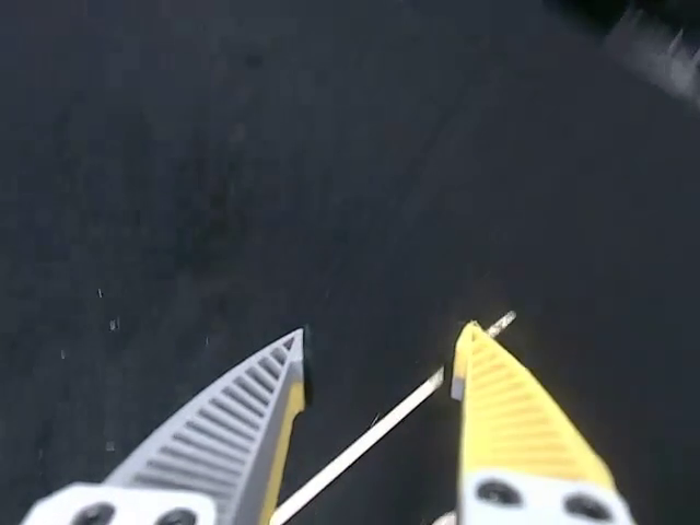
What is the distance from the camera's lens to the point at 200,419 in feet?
0.306

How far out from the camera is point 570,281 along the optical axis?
0.899ft

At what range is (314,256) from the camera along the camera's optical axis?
0.251 meters

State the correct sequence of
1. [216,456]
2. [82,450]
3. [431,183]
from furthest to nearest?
1. [431,183]
2. [82,450]
3. [216,456]

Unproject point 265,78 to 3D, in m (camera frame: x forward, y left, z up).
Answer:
(0.272, 0.040, 0.097)

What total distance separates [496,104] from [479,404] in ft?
0.786

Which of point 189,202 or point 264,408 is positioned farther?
point 189,202

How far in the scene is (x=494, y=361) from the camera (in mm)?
114

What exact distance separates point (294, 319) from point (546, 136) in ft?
0.609

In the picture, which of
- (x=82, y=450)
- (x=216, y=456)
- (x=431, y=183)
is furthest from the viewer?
(x=431, y=183)

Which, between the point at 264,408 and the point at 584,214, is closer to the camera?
the point at 264,408

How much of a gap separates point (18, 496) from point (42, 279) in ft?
0.292

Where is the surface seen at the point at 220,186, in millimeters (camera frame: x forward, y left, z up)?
(252, 59, 35)

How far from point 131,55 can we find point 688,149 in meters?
0.335

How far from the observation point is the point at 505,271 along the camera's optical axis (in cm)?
26.9

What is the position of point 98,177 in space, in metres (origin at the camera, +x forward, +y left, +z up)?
(0.239, 0.114, 0.037)

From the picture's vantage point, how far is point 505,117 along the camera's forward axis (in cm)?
29.4

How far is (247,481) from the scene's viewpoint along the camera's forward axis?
0.266 feet

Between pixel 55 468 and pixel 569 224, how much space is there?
0.280 metres

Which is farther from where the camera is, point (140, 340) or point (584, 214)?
point (584, 214)

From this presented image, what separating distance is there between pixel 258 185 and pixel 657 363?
23.5cm

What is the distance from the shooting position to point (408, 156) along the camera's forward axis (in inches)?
10.86

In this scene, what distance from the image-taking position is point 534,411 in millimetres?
95
